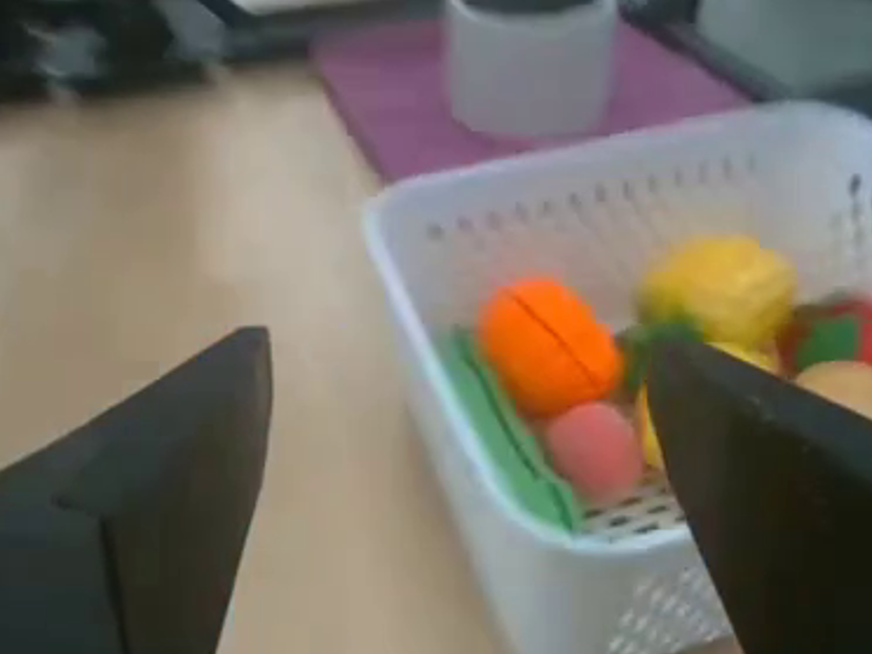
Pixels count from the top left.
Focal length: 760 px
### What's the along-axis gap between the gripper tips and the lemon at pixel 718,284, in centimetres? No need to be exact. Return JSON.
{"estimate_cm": 15}

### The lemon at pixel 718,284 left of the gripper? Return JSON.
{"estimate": false}

